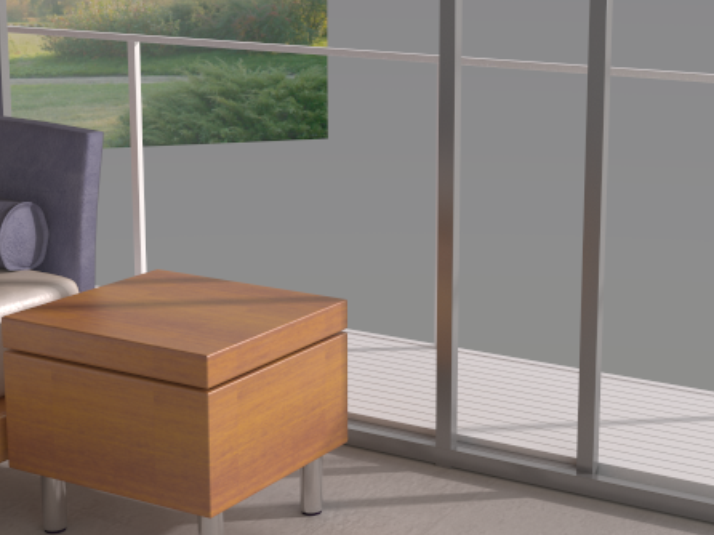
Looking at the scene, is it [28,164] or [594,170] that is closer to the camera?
[594,170]

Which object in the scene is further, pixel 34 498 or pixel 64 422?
pixel 34 498

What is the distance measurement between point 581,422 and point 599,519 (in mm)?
276

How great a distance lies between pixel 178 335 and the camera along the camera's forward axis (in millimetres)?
3394

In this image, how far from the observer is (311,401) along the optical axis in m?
3.61

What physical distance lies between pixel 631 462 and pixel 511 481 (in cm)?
34

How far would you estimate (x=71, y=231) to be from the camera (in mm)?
4033

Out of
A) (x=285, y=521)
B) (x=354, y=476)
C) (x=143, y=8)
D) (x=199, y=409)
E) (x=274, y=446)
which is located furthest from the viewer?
(x=143, y=8)

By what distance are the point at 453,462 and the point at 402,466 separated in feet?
0.49

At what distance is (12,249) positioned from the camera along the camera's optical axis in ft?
13.0

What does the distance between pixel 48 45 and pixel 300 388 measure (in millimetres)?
21014

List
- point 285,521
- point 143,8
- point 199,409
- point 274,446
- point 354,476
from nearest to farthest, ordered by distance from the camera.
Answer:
point 199,409
point 274,446
point 285,521
point 354,476
point 143,8

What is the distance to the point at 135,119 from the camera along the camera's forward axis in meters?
5.47

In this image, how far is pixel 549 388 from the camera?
4.49 metres

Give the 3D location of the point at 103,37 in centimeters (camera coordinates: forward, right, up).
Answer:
(547, -95, 87)

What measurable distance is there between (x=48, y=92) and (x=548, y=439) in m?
20.8

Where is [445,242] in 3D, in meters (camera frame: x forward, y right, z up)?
(3.91, 0.25, 0.07)

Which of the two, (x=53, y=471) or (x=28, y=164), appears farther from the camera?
(x=28, y=164)

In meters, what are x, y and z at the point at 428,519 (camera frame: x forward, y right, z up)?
(3.73, 0.19, -0.65)

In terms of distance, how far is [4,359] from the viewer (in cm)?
360

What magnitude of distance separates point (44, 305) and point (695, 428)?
1862 millimetres

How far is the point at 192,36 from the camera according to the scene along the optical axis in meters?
24.3

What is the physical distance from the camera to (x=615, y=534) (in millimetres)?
3608
